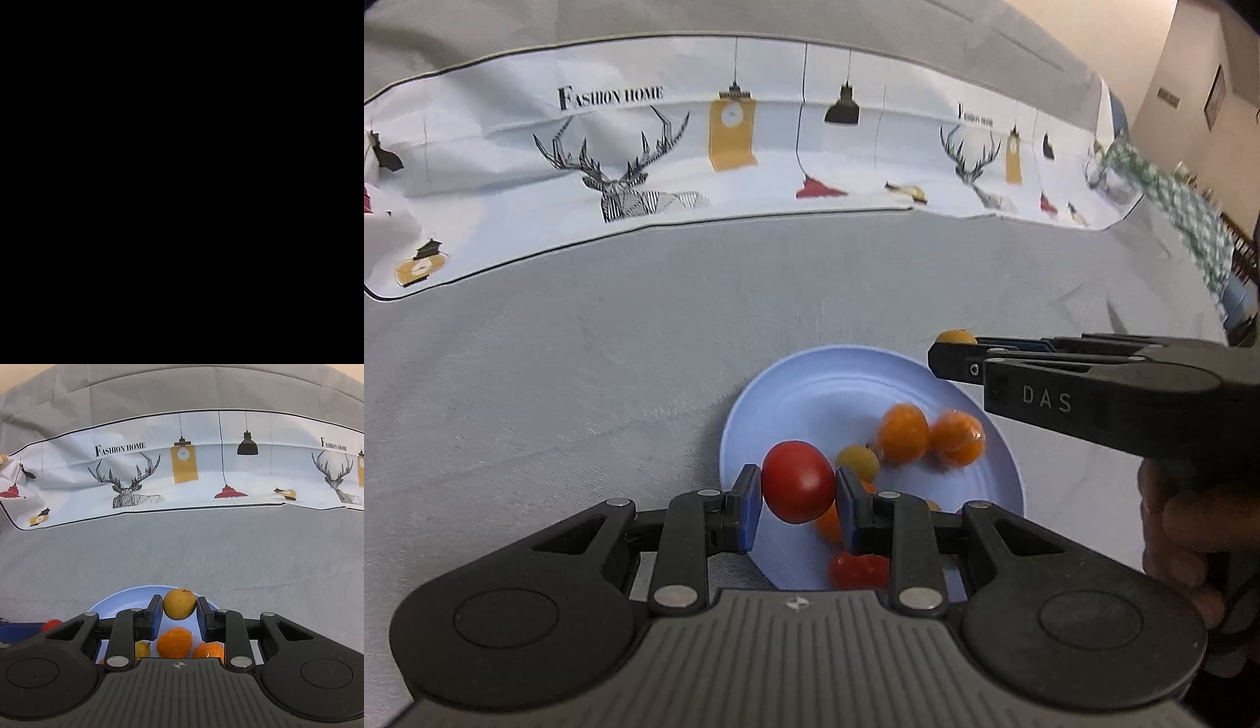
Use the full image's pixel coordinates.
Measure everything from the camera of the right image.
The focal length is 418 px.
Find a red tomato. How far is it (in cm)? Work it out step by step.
Location: (799, 489)
Edges: (799, 441), (799, 524)
Span in pixels = 524 - 441 = 83 px
Real span: about 3.1 cm
Distance = focal length * real span / span in pixels = 418 * 3.1 / 83 = 15.6 cm
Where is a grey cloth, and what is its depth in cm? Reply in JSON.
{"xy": [560, 364], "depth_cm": 25.9}
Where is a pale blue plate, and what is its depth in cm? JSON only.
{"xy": [812, 387], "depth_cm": 29.0}
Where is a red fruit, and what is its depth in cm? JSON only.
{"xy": [860, 569], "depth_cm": 19.3}
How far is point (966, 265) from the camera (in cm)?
47.7
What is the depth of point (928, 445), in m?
0.270
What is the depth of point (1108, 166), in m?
0.880
